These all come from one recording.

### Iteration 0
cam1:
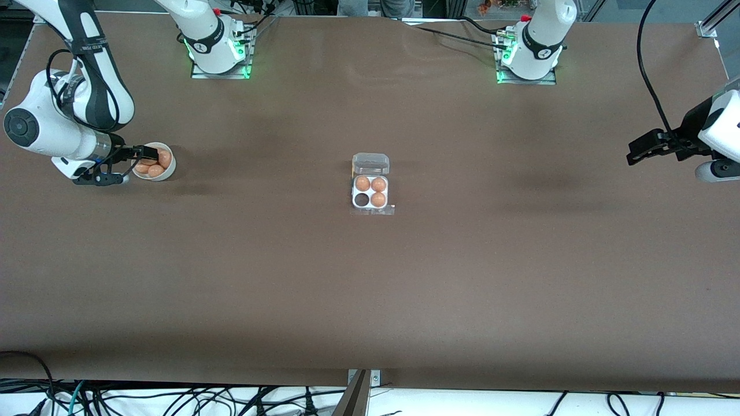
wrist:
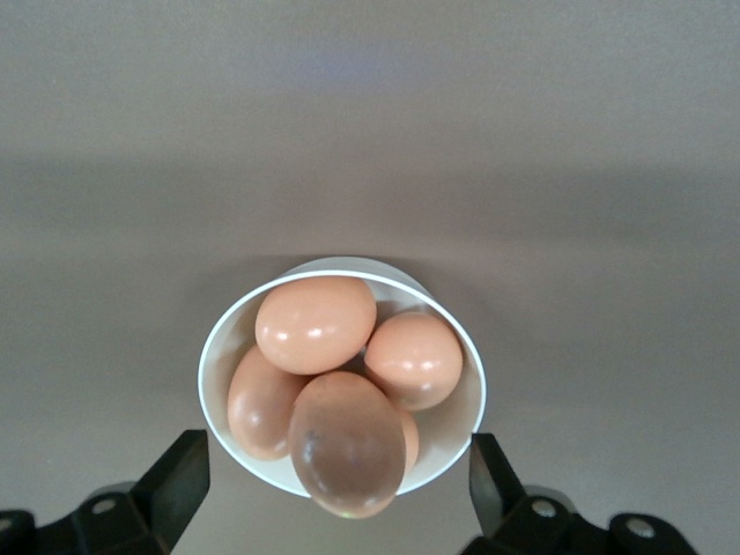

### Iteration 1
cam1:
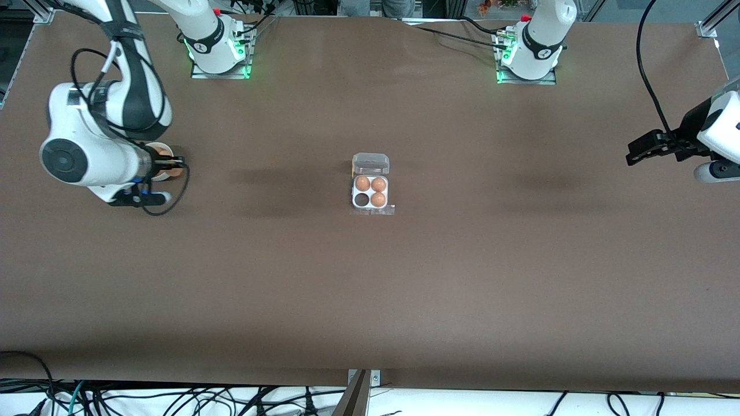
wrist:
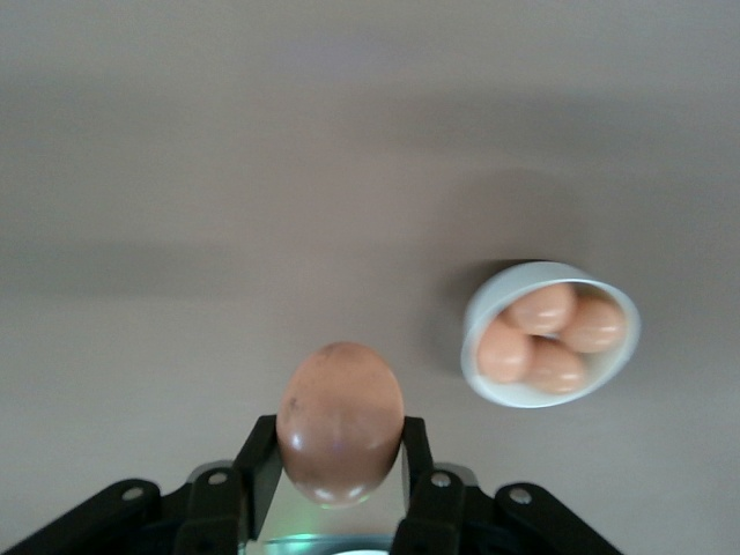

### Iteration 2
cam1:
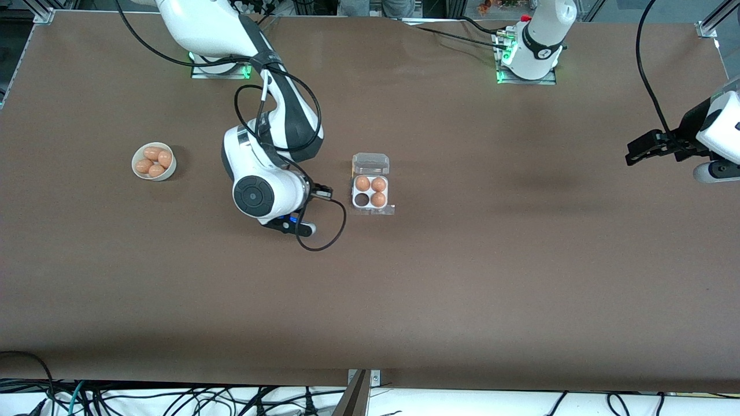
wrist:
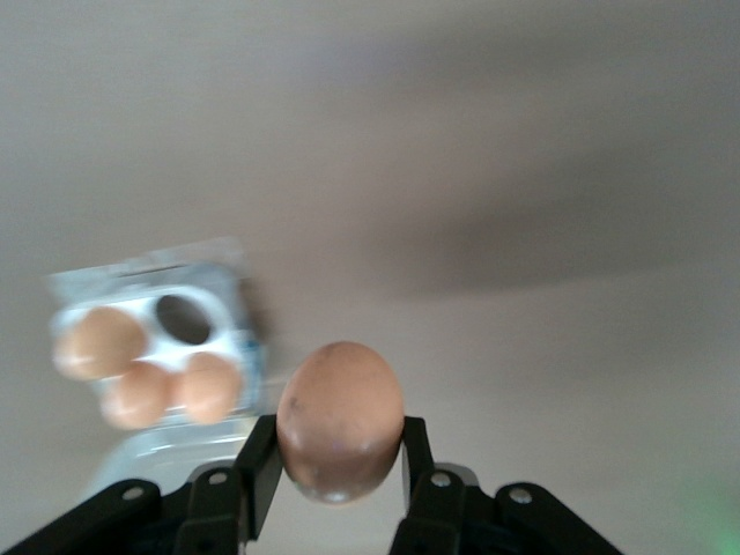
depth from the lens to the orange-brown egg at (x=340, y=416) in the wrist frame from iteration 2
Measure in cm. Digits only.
13.6
